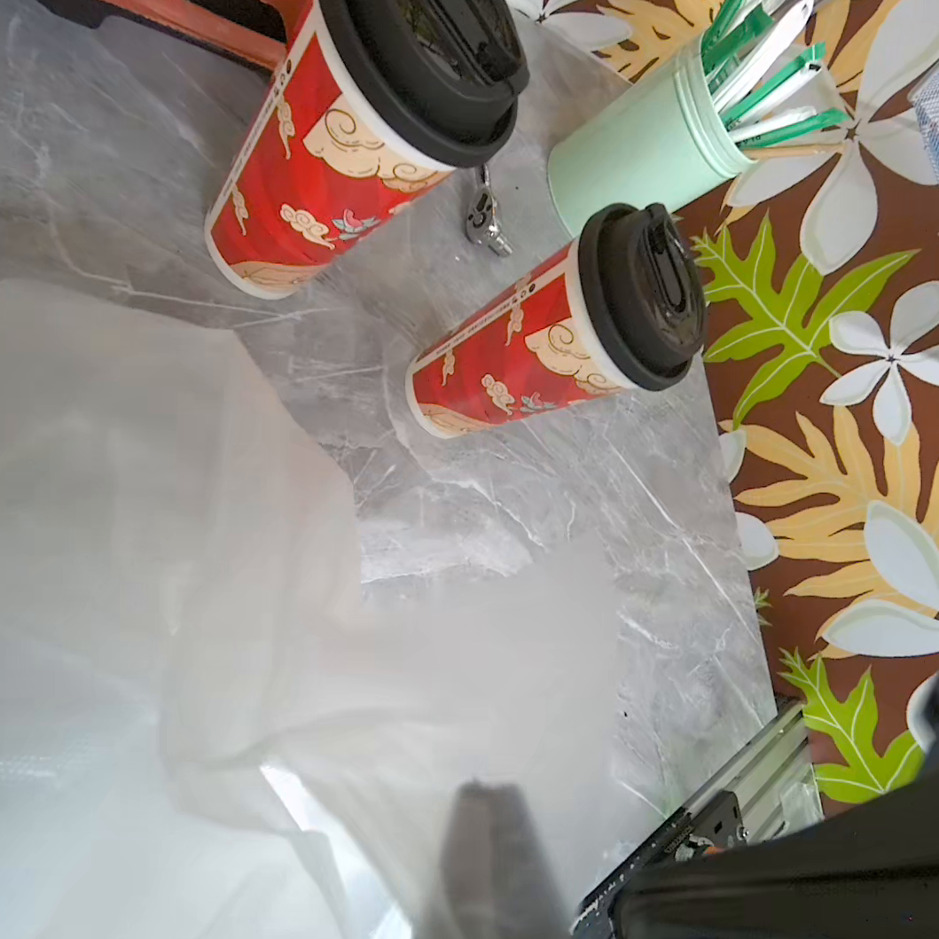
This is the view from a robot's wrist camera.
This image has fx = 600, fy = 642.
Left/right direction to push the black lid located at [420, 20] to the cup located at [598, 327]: right.
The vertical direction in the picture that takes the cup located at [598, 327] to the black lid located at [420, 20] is up.
